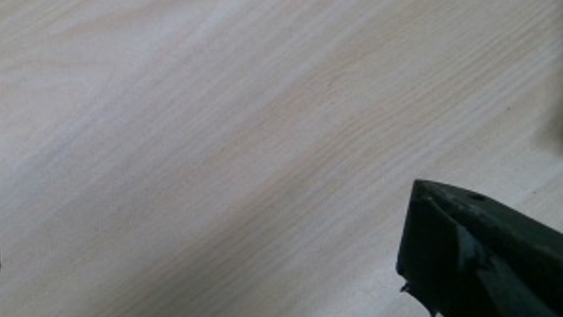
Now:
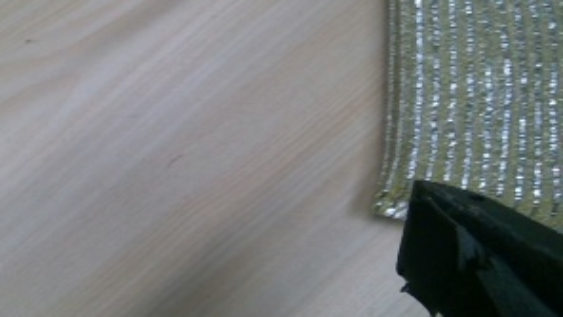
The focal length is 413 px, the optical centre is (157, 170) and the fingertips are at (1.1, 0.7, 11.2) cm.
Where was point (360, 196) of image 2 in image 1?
[549, 124]
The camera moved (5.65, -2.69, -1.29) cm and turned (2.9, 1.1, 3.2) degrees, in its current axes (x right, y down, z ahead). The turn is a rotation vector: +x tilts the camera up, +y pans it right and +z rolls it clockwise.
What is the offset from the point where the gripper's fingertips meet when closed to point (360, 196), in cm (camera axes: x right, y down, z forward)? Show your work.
In image 1: (549, 124)
Lens distortion: small
Without the rotation = (549, 124) rotated by (-2.9, -1.1, -3.2) degrees = (530, 125)
Disparity in x = 530 - 360 = 170 px
Pixels from centre = 530 - 157 = 373 px
Depth = (focal length * move right - pixels from centre * move ahead) / disparity = (413 * 5.65 - 373 * (-1.29)) / 170 = (2333.45 - (-481.17)) / 170 = 2814.62 / 170 = 16.6 cm
Right of the camera = (x - centre x) * depth / focal length = (360 - 157) * 16.6 / 413 = 8.2 cm
Down from the camera = (y - centre y) * depth / focal length = (196 - 170) * 16.6 / 413 = 1.0 cm
From the fingertips = (right, down, depth) - fingertips = (8.2, 1.0, 16.6) - (1.1, 0.7, 11.2) = (7.1, 0.3, 5.4) cm
Between the fingers? no
